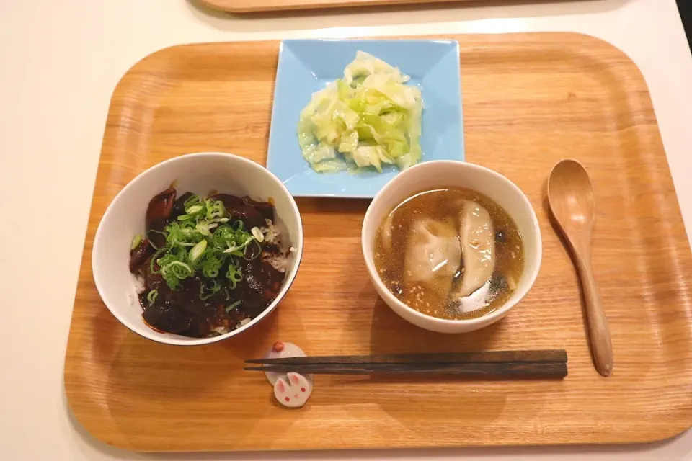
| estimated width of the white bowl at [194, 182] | 5.2 inches. |
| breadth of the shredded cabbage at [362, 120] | 3.3 inches. |
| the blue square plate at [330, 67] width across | 6.2 inches. |
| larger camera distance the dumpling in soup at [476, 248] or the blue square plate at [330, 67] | The blue square plate. |
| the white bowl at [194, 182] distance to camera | 16.0 inches. |
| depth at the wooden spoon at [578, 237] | 16.5 inches. |
